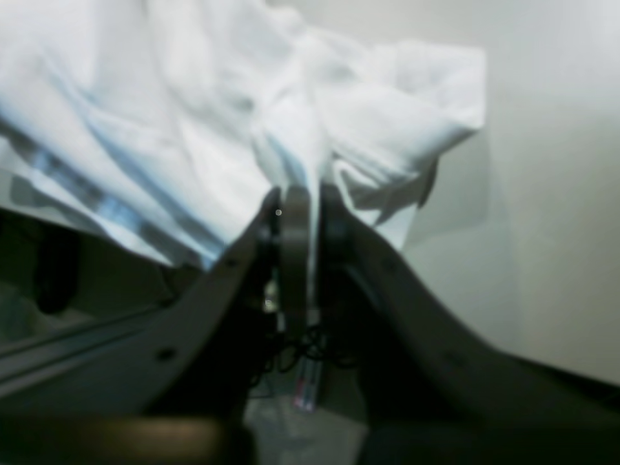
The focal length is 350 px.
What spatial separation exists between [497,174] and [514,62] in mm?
46

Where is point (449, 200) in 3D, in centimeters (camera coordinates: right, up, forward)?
(6.2, 1.4, 15.9)

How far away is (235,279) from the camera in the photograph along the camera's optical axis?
0.077 meters

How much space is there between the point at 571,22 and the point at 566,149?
1.96 inches

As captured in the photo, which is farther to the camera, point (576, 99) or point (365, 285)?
point (576, 99)

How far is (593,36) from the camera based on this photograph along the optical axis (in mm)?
138

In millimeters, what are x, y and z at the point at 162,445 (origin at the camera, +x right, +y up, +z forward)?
(-16, -23, 38)

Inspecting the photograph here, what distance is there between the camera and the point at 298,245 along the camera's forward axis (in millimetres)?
93

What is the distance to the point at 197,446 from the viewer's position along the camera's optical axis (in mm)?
38

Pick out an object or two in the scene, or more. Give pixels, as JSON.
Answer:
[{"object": "t-shirt", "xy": [151, 129]}]

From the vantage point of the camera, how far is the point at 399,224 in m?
0.159

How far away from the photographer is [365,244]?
0.087 m

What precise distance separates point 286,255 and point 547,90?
0.432 ft

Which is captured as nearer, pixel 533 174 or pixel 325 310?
pixel 325 310

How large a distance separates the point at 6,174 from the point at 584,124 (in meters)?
0.357

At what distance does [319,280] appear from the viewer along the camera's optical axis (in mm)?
99

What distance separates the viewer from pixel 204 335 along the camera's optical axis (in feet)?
0.202

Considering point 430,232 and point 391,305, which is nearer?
point 391,305
